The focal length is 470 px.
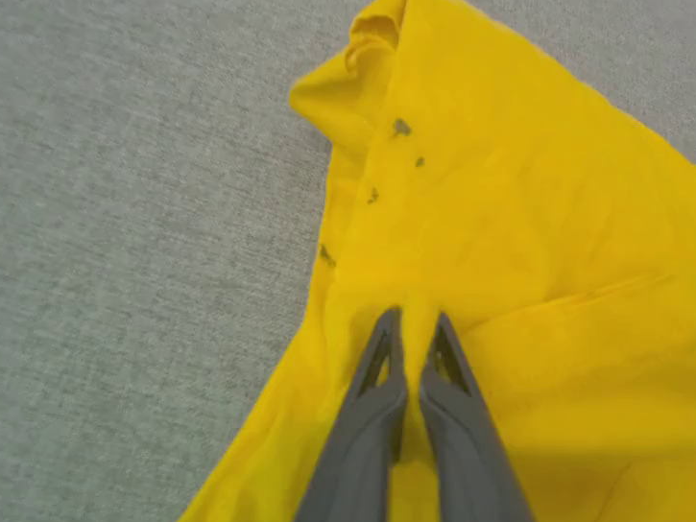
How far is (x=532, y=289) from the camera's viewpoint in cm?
10.9

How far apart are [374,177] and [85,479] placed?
90mm

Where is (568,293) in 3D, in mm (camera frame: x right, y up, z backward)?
(55, -8, -112)

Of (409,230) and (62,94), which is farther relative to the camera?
(62,94)

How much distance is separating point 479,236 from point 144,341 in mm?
82

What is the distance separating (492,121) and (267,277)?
0.230ft

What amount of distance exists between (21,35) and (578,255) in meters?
0.16

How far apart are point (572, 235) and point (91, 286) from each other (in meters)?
0.12

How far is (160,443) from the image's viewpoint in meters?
0.11

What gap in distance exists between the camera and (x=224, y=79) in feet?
0.48

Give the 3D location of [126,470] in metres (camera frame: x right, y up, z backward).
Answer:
(-0.047, -0.045, -0.110)

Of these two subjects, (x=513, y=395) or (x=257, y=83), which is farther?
(x=257, y=83)

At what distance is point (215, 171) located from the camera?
135mm

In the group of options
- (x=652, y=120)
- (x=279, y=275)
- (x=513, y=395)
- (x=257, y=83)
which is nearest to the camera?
(x=513, y=395)

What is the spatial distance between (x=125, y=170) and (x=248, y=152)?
31mm

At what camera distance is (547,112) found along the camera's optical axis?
0.12 m

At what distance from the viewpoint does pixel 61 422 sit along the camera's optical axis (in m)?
0.11

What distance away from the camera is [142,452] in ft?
0.37

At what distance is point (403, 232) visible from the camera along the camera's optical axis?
0.11 m

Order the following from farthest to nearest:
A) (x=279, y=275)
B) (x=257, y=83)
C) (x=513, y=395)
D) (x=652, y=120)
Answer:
(x=652, y=120)
(x=257, y=83)
(x=279, y=275)
(x=513, y=395)

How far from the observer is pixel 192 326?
0.396ft

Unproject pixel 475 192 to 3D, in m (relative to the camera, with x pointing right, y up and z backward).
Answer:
(0.031, 0.017, -0.111)
